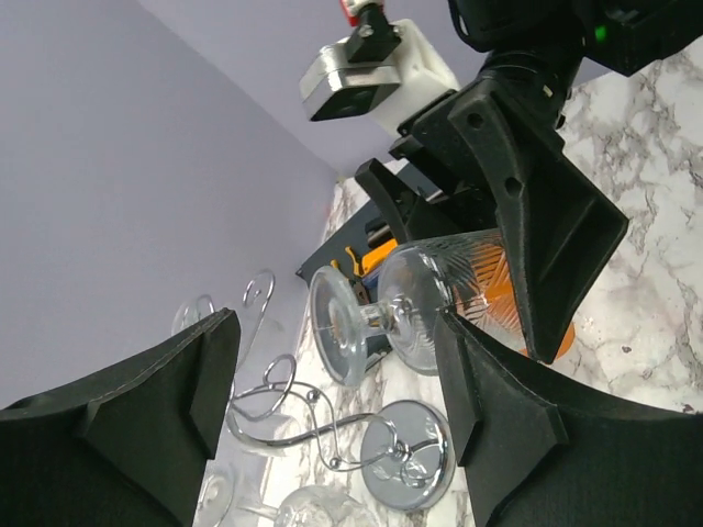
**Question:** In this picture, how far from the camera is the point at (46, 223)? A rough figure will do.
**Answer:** The depth of the point at (46, 223) is 582mm.

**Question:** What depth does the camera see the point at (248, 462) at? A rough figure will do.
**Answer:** Relative to the camera, the point at (248, 462) sits at a depth of 753mm.

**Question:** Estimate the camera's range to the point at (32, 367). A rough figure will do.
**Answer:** The point at (32, 367) has a depth from the camera of 547mm.

